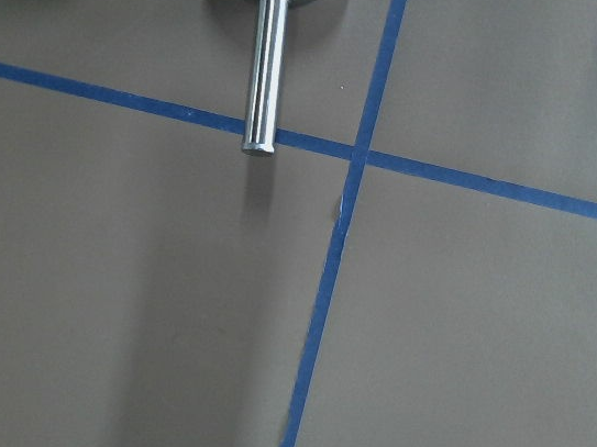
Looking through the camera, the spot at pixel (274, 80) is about 11.4 in away.
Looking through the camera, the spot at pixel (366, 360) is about 13.5 in away.
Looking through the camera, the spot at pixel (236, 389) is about 13.7 in away.
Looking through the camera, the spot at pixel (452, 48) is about 13.1 in away.
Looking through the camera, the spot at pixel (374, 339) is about 13.4 in away.
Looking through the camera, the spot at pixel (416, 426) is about 13.4 in away.
